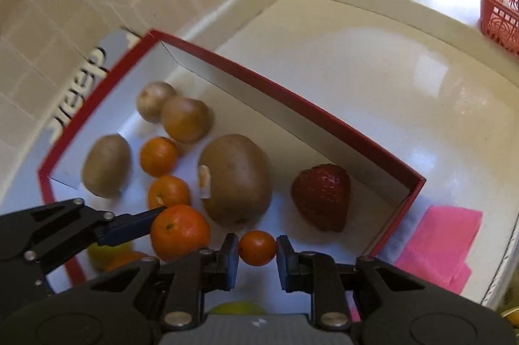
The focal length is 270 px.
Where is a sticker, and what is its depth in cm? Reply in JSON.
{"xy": [203, 182], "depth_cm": 17.9}
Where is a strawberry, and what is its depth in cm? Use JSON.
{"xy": [320, 190], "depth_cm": 16.4}
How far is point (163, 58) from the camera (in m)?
0.29
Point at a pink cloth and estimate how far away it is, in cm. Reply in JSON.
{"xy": [435, 253], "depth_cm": 14.3}
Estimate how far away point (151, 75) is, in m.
0.29
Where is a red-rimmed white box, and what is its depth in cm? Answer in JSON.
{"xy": [382, 184], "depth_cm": 16.4}
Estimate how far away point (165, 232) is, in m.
0.16
